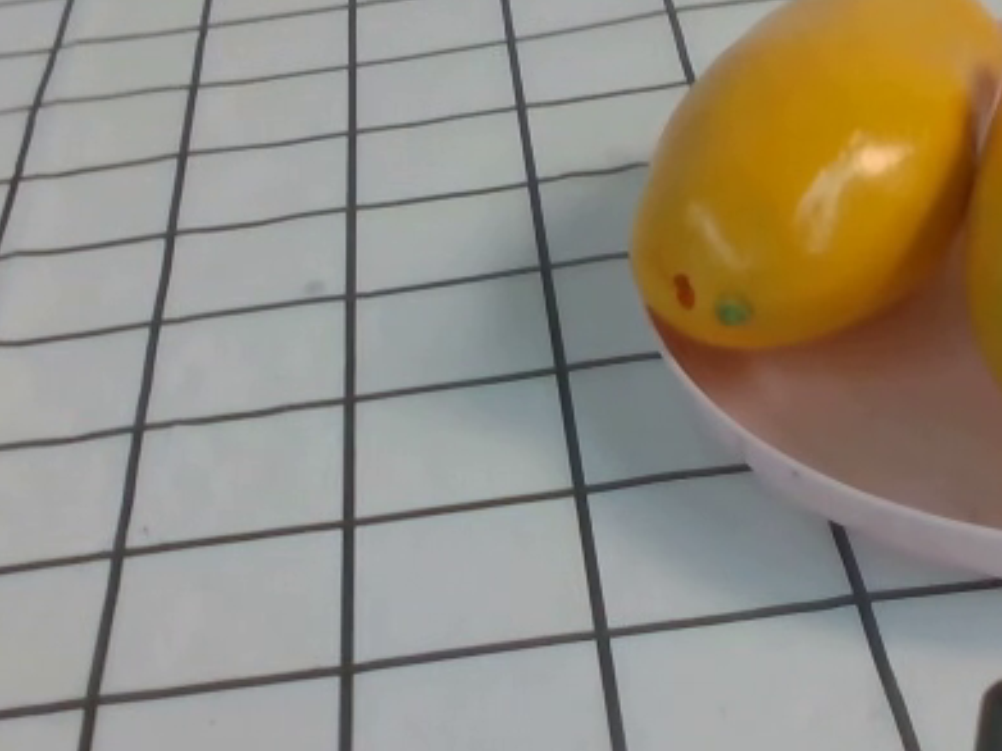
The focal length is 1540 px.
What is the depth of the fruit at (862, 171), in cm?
30.8
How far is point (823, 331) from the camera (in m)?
0.31
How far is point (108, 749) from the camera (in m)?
0.29
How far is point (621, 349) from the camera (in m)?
0.35
